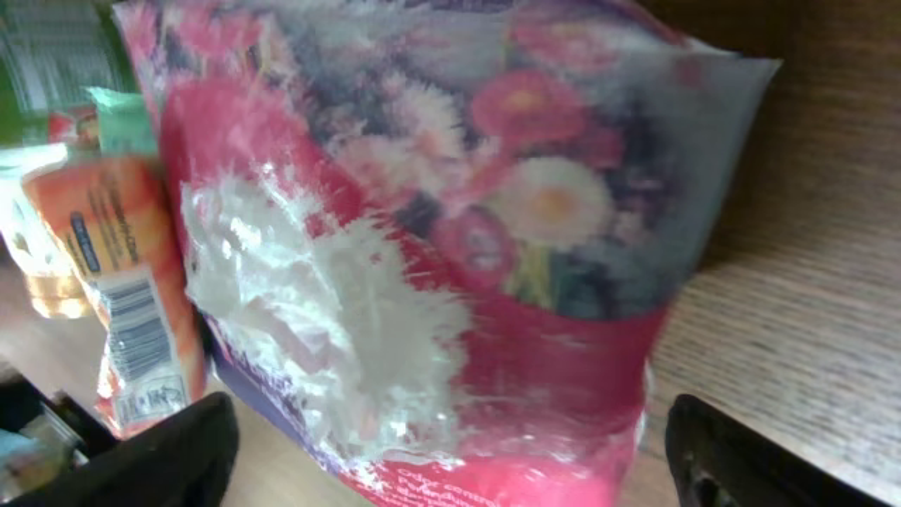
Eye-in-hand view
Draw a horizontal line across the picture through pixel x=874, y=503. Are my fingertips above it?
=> yes
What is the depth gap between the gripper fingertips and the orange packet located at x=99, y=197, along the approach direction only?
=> 3cm
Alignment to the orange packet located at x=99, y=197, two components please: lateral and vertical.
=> 8cm left, 4cm up
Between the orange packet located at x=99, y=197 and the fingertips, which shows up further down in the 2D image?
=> the fingertips
